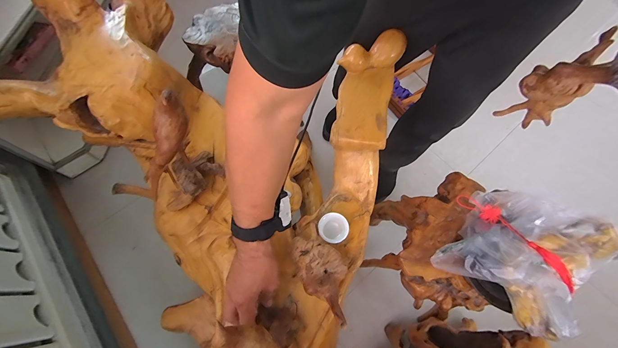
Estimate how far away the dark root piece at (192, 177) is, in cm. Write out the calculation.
Opposite edges: (167, 208), (221, 165)
True size ≈ 14.6 cm
Size in pixels = √((221 − 167)² + (208 − 165)²) = 69 px
Focal length ≈ 270 px
Distance = focal length × true size / size in pixels = 270 × 14.6 / 69 = 57.1 cm
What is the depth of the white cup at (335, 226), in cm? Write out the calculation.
Opposite edges: (317, 228), (349, 228)
True size ≈ 6.7 cm
Size in pixels = 349 − 317 = 32 px
Distance = focal length × true size / size in pixels = 270 × 6.7 / 32 = 56.5 cm
